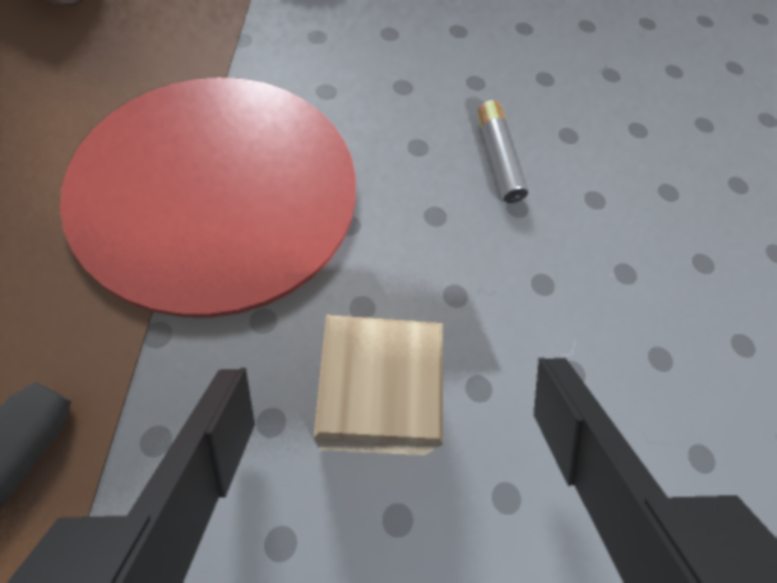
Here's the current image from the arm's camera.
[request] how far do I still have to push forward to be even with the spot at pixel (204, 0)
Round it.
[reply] 14cm
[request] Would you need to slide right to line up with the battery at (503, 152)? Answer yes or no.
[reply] yes
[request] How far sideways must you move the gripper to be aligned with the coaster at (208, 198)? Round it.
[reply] 6cm left
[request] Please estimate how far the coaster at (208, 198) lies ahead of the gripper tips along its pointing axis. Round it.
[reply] 6cm
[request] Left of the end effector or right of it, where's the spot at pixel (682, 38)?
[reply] right
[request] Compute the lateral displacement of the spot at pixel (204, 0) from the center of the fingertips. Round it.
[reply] 8cm left
